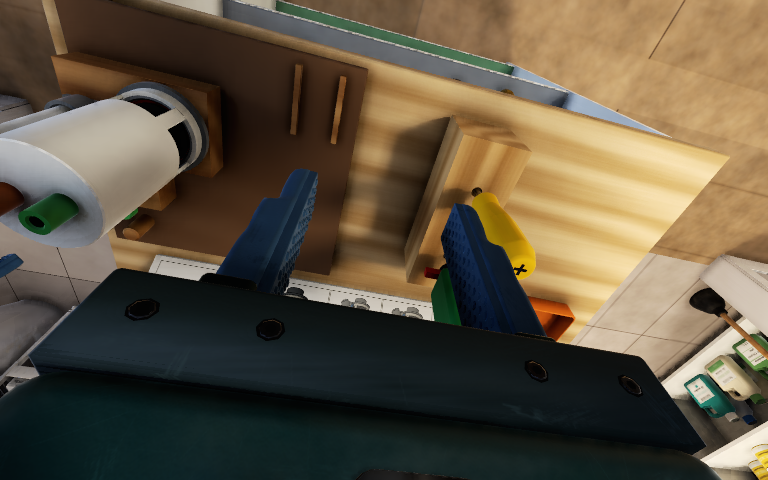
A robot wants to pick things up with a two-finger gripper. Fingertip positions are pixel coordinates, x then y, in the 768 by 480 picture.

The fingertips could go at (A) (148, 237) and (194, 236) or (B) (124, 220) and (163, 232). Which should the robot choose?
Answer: B

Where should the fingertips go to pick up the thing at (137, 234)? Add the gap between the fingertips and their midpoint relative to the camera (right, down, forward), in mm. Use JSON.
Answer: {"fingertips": [[129, 211], [158, 233]], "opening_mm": 41, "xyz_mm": [-307, -22, 431]}

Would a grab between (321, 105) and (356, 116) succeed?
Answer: Yes

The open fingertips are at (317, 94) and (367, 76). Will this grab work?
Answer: Yes

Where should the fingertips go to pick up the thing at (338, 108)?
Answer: [[325, 107], [352, 113]]

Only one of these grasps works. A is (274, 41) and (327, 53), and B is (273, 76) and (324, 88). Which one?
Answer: B

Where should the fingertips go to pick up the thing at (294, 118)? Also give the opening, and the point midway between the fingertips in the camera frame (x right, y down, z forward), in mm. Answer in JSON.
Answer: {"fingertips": [[283, 96], [311, 102]], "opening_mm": 28, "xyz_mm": [-90, -146, 350]}

